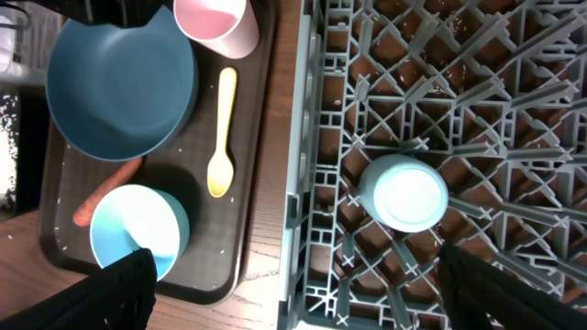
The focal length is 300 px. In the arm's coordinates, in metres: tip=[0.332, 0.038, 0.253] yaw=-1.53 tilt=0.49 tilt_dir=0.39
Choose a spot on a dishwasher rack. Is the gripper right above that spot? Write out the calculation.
Dishwasher rack: pixel (295, 110)
Where the gripper would land: (330, 200)
Gap right in the picture ≈ -0.026 m
Gap up in the picture ≈ 0.086 m
Picture right, in the arm's axes = (cos(yaw), sin(yaw)) = (cos(-1.53), sin(-1.53)) = (0.041, -0.999)
Picture up, in the arm's axes = (-sin(yaw), cos(yaw)) = (0.999, 0.041)
Move = gap right × picture right + gap up × picture up = -0.026 × (0.041, -0.999) + 0.086 × (0.999, 0.041) = (0.085, 0.029) m
Goal = tip + move = (0.332, 0.038) + (0.085, 0.029) = (0.417, 0.067) m
Length of the move = √(0.085² + 0.029²) = 0.090 m
Lined up (within 0.02 m)? 0.090 ≥ 0.02, so no
